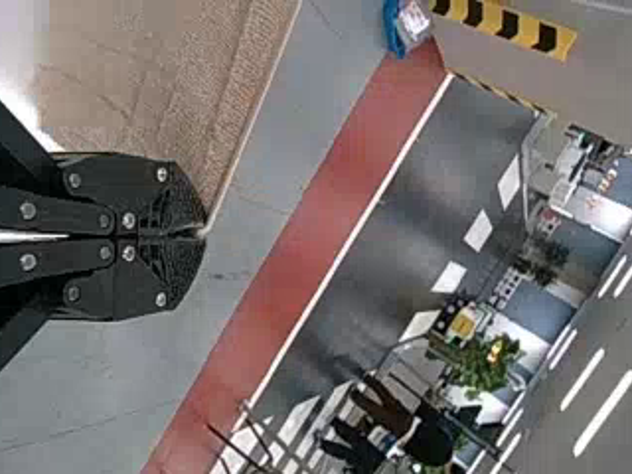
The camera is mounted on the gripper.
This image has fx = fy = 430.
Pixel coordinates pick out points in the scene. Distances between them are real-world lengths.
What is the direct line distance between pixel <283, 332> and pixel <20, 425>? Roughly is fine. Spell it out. one hundred sixty-nine centimetres
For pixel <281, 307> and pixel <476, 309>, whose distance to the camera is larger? pixel <476, 309>
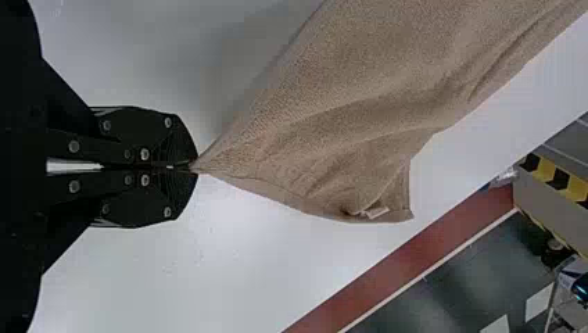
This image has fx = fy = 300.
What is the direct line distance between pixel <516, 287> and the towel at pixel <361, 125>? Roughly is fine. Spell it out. five hundred fifty-one centimetres
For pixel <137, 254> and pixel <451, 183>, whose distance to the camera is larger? pixel <451, 183>
